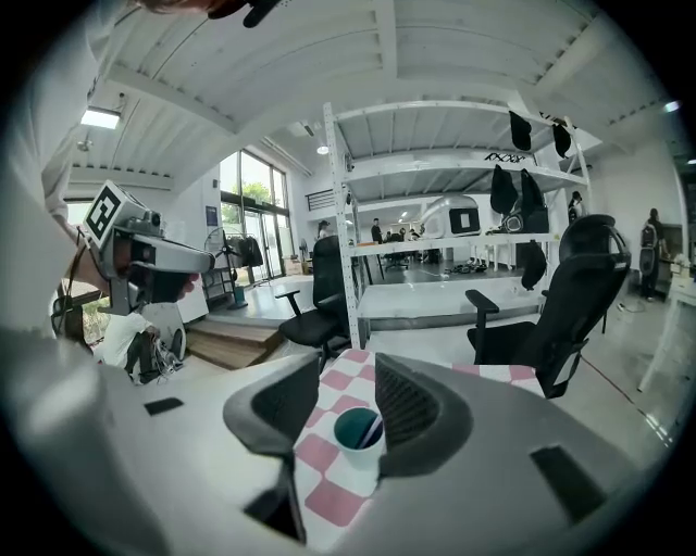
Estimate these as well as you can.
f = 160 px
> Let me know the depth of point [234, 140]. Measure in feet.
4.8
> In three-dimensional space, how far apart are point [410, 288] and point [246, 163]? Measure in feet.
18.3
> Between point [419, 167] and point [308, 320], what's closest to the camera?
point [419, 167]
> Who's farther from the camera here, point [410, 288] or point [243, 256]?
point [243, 256]
